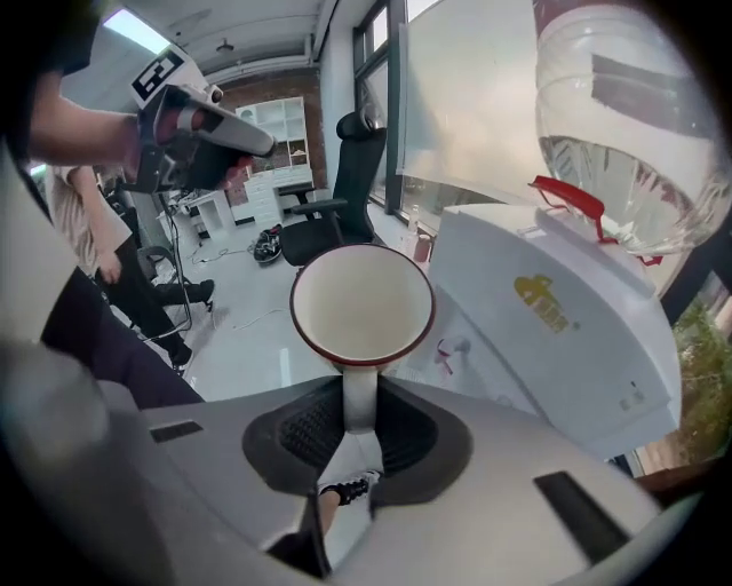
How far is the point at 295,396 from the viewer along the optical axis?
0.070 m

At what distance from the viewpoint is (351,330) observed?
0.327 ft

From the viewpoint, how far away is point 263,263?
5.546 ft

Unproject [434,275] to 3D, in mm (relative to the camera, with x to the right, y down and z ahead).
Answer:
(101, -20, 237)

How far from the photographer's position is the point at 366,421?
0.088m

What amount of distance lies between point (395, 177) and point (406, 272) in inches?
60.46

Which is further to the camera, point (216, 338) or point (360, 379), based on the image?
point (216, 338)

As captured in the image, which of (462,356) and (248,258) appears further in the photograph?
(248,258)

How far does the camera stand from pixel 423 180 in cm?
107.1

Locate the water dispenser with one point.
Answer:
(572, 372)

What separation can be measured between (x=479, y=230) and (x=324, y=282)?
0.151 m

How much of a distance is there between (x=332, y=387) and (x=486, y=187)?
3.201 feet

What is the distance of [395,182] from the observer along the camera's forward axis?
133.1cm

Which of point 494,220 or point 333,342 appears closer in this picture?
point 333,342

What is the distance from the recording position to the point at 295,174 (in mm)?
2320

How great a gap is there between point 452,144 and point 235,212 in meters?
3.620

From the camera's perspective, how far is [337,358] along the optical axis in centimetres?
8.6

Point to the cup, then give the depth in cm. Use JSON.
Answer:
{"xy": [363, 305], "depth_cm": 10.5}

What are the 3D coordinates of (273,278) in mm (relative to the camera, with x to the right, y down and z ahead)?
(-832, -97, 1491)
